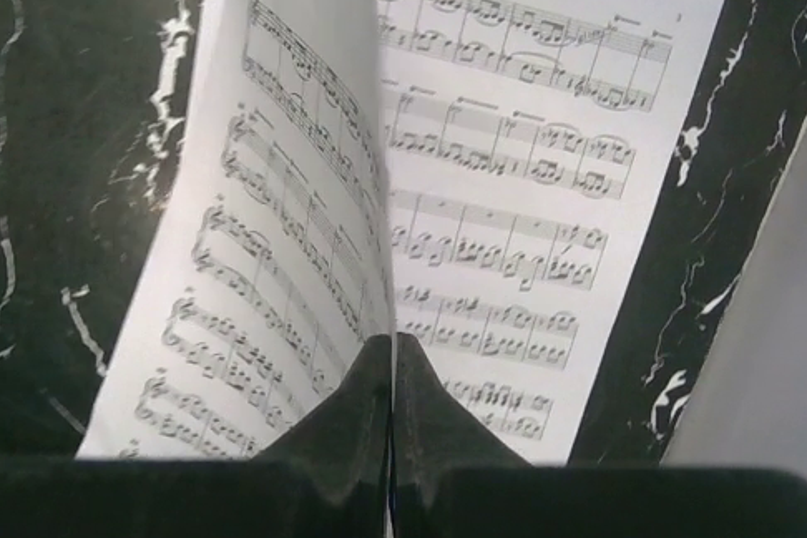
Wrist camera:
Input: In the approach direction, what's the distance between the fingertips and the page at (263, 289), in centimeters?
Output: The page at (263, 289): 10 cm.
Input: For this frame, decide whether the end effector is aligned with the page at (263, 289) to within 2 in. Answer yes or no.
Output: No
